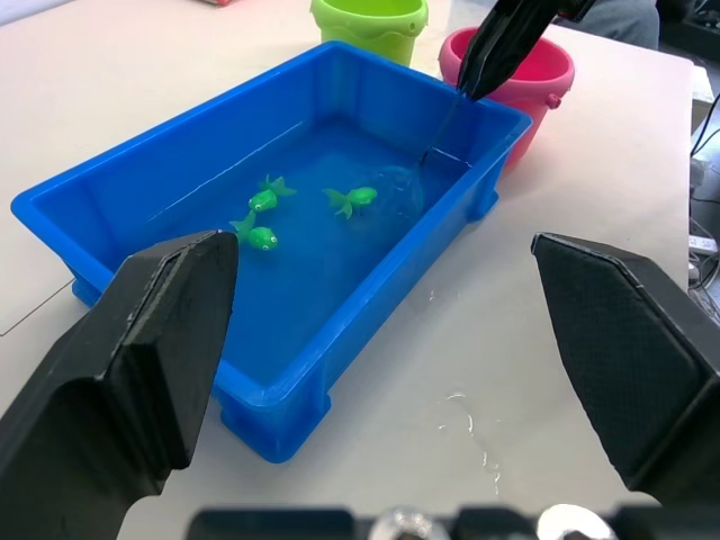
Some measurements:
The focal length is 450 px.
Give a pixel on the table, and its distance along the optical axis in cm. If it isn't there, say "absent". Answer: (468, 411), 24.7cm
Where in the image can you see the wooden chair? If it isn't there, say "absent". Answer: absent
